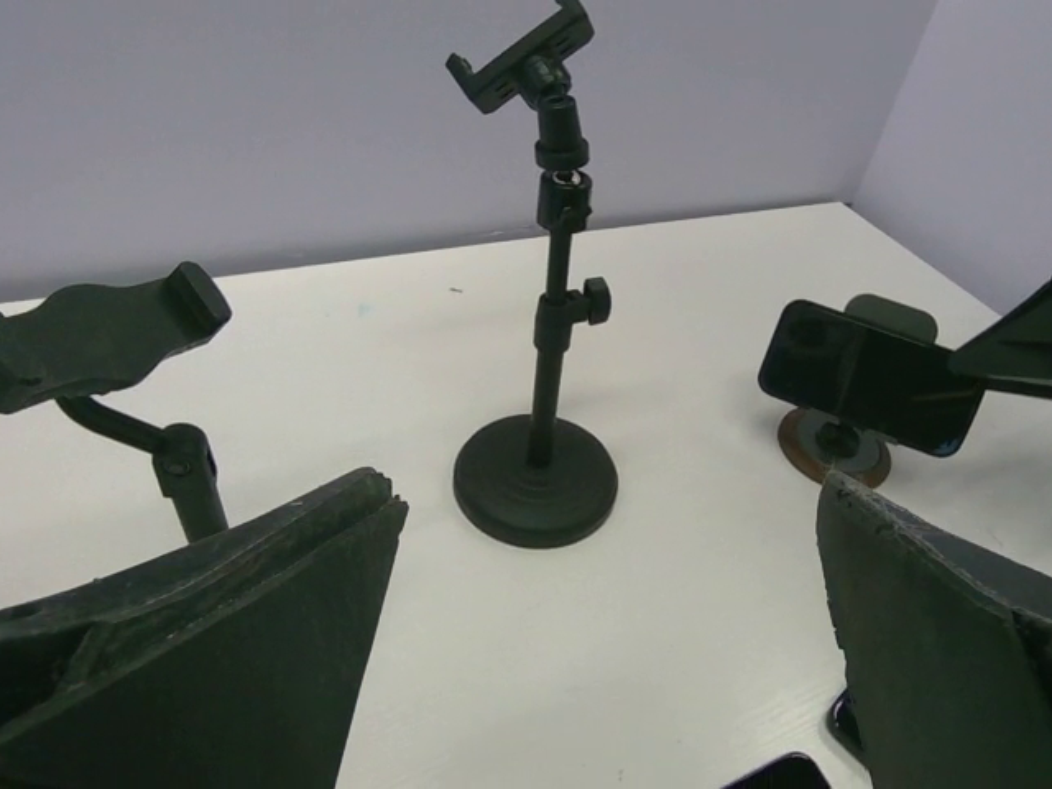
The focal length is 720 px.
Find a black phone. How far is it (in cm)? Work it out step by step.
Location: (850, 370)
Endpoints: (772, 340), (974, 415)
Span in pixels = sqrt((974 - 772)**2 + (415 - 340)**2) = 215 px
True span ~ 15.0 cm
Depth = focal length * true span / span in pixels = 720 * 15.0 / 215 = 50.2 cm
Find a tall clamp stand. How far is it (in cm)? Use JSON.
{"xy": [536, 469], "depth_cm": 48.2}
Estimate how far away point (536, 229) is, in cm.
76.3
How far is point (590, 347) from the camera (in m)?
0.627
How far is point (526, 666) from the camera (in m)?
0.400
